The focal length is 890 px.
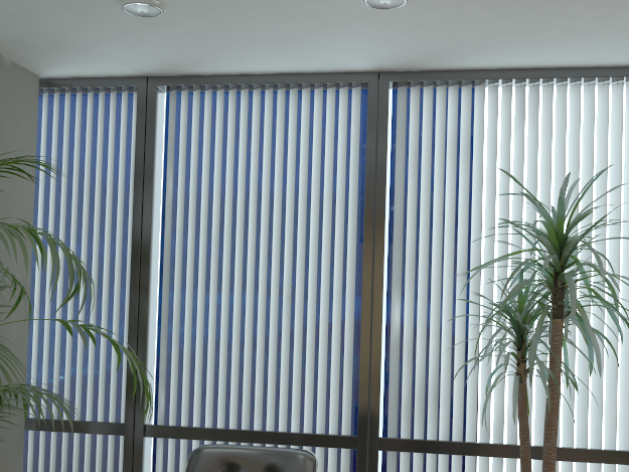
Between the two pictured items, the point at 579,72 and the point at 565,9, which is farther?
the point at 579,72

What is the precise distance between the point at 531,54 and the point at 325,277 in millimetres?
1812

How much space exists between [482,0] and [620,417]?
2.59m

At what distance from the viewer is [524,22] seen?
4.61 metres

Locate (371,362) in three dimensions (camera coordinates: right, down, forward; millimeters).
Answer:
(352, 778, 5402)

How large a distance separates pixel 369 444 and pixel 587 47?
2.62 metres

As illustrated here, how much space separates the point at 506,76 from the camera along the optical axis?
213 inches

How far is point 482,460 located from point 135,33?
322cm

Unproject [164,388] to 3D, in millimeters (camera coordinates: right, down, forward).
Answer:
(-975, 996, 5728)

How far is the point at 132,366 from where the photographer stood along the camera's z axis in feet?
15.5

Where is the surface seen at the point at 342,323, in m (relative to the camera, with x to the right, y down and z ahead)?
(0.18, 0.56, 5.62)

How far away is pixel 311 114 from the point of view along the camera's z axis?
5.79m

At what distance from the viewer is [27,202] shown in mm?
5795

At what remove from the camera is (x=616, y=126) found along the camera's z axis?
5.37 metres

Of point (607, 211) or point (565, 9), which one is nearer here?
point (565, 9)

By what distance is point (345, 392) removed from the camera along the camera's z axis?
18.1ft

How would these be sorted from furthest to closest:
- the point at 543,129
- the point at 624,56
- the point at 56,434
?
1. the point at 56,434
2. the point at 543,129
3. the point at 624,56

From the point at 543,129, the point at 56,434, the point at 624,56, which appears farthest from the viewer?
the point at 56,434

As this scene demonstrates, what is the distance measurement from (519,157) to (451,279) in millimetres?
852

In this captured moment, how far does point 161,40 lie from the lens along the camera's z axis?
16.8 ft

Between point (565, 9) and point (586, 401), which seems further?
point (586, 401)

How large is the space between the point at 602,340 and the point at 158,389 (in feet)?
9.26

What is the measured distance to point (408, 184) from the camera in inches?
221
